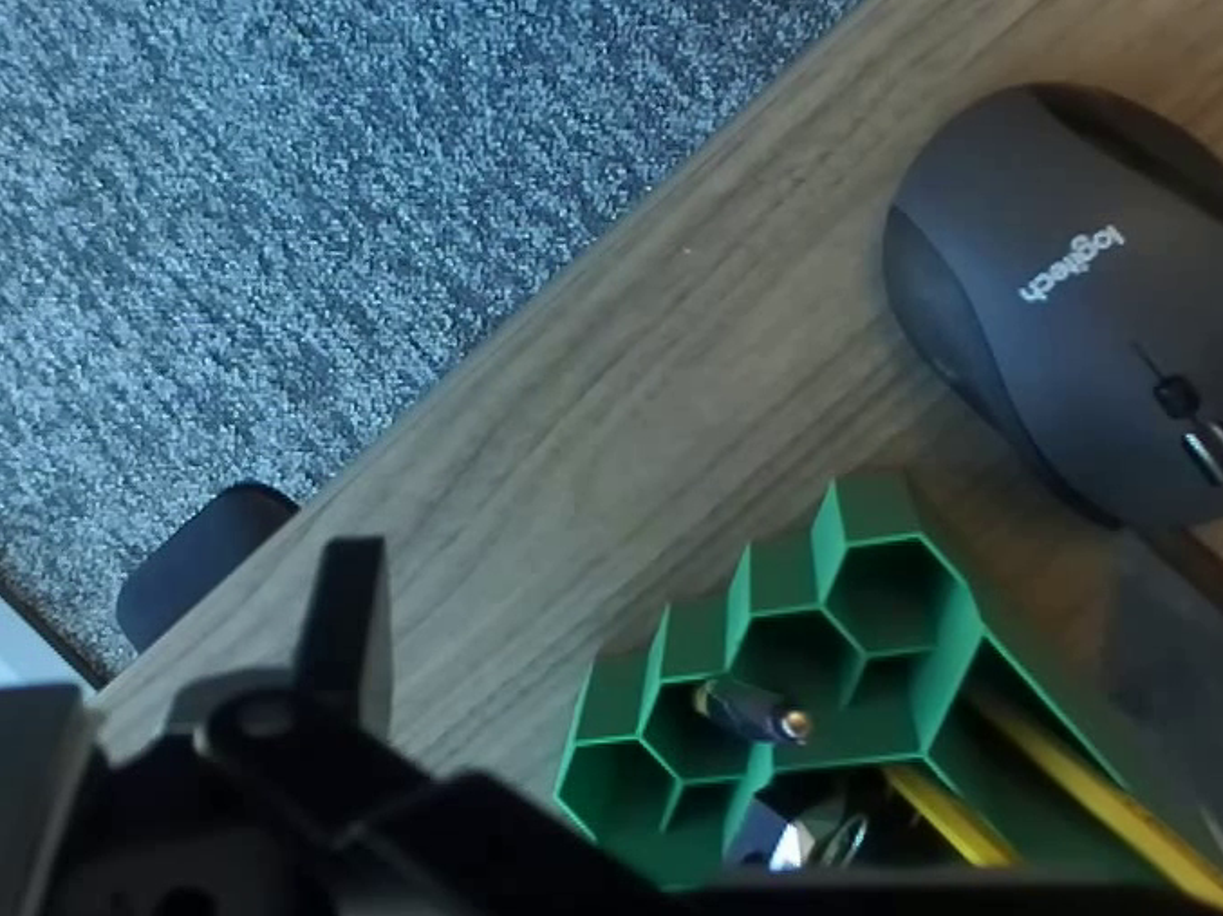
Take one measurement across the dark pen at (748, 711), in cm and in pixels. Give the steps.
True size ≈ 2.5 cm
Edge pixels: (694, 692), (808, 734)
Size in the image = sqrt((808 - 694)^2 + (734 - 692)^2) = 121 px
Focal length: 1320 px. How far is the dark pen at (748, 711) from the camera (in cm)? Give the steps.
Distance from the camera = focal length * true size / size in the image = 1320 * 2.5 / 121 = 27.3 cm
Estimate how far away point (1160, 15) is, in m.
0.27
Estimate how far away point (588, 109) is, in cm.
101.1
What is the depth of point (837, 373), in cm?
30.2
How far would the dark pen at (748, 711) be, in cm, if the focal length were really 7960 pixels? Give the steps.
Distance from the camera = focal length * true size / size in the image = 7960 * 2.5 / 121 = 164.5 cm
